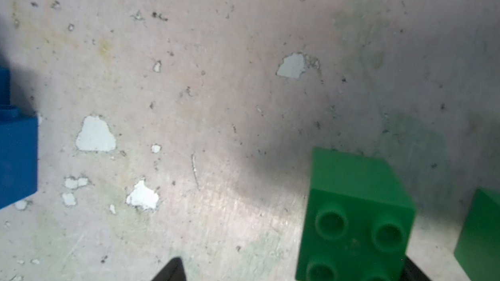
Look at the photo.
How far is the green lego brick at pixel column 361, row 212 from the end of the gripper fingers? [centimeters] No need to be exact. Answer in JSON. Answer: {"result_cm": 4}
